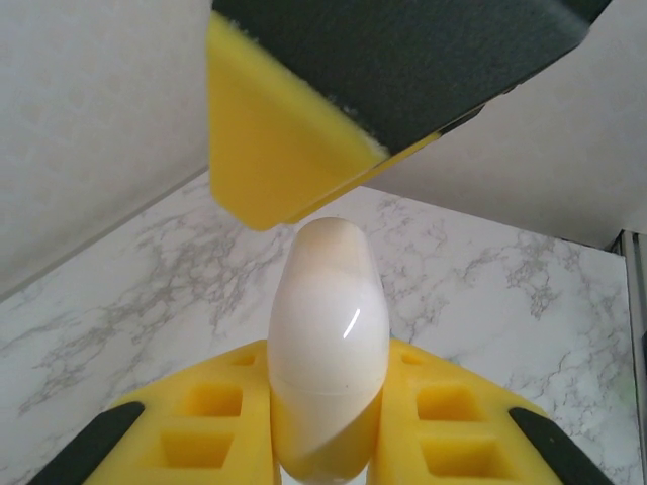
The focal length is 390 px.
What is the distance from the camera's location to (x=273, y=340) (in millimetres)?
67

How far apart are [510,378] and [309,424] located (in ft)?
1.364

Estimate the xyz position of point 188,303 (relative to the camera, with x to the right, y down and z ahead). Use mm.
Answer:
(-168, 78, 496)

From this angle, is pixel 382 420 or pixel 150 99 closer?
pixel 382 420

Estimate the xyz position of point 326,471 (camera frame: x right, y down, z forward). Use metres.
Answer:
(0.001, 0.041, 0.070)

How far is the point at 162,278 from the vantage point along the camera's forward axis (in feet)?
1.741

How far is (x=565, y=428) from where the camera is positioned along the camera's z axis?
36.9 centimetres

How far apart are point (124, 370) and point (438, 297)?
37.5cm

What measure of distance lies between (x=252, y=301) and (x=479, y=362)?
27.5 cm

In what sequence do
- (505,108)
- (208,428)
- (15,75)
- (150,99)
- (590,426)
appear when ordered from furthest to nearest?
(150,99)
(505,108)
(15,75)
(590,426)
(208,428)

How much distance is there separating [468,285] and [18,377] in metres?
0.532

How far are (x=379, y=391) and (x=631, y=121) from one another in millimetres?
643

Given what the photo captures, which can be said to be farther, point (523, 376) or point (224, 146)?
point (523, 376)

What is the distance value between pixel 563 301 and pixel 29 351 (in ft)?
2.099

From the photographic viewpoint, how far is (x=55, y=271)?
0.543 m

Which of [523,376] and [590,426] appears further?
[523,376]

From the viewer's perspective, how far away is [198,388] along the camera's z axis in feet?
0.225

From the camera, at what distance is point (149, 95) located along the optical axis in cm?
64.1

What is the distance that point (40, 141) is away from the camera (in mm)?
517

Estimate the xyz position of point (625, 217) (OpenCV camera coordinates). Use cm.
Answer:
(46.5, -3.7, 59.7)

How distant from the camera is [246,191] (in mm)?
80

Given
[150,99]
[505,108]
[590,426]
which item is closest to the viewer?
[590,426]

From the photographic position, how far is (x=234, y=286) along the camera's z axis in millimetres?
520
